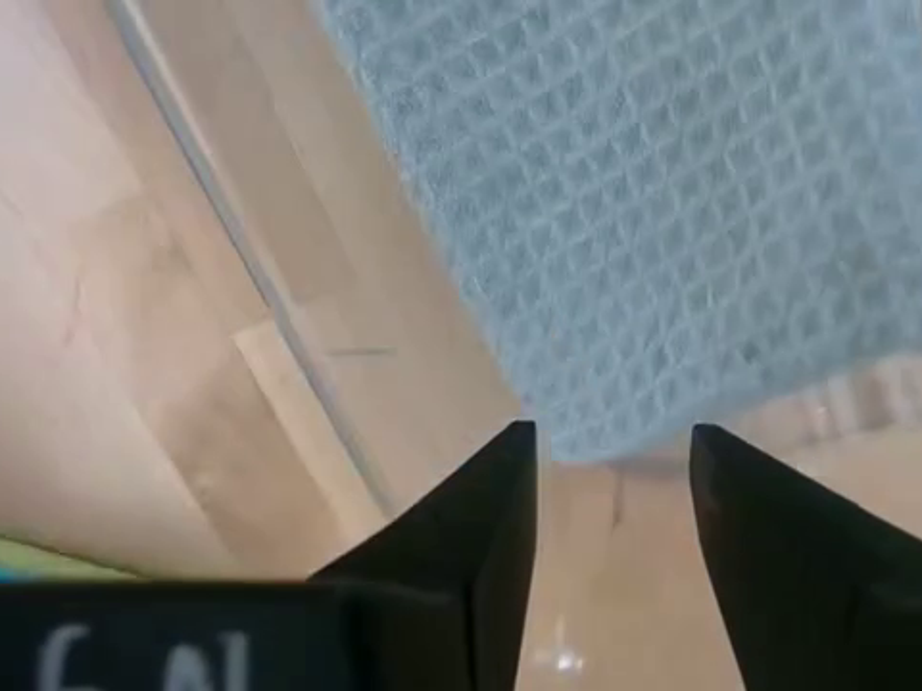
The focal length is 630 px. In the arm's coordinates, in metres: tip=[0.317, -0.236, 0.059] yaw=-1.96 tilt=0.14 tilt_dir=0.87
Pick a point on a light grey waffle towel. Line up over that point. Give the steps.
Light grey waffle towel: at (684, 212)
Where the gripper would land: (623, 349)
Gap right in the image ≈ 0.013 m
Gap up in the image ≈ 0.035 m
Image right, in the arm's axes = (cos(yaw), sin(yaw)) = (cos(-1.96), sin(-1.96)) = (-0.379, -0.925)
Image up, in the arm's axes = (-sin(yaw), cos(yaw)) = (0.925, -0.379)
Move = gap right × image right + gap up × image up = 0.013 × (-0.379, -0.925) + 0.035 × (0.925, -0.379) = (0.027, -0.025) m
Target = tip + move = (0.317, -0.236) + (0.027, -0.025) = (0.344, -0.261) m
Length of the move = √(0.027² + (-0.025)²) = 0.037 m
Lined up already (within 0.02 m)? 0.037 ≥ 0.02, so no
